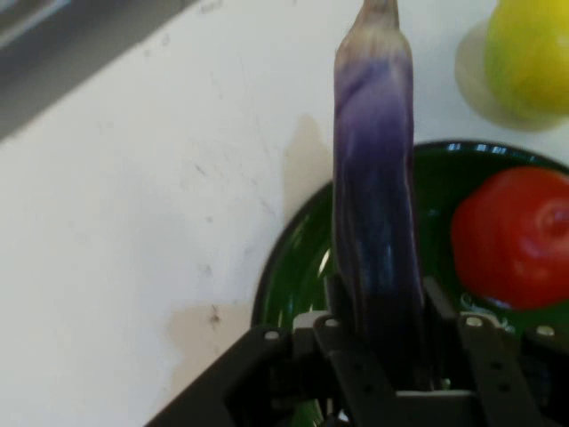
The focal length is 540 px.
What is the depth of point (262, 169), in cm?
34.0
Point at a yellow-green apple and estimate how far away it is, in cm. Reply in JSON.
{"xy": [529, 52], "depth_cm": 28.7}
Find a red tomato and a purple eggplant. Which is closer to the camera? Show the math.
Red tomato: pixel (510, 236), depth ≈ 25.5 cm
Purple eggplant: pixel (374, 204), depth ≈ 15.1 cm
Depths: 15.1 < 25.5
Closer: purple eggplant
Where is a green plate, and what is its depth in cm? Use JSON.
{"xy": [293, 267], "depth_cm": 29.1}
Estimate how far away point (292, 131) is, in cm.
34.8
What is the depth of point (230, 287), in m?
0.317
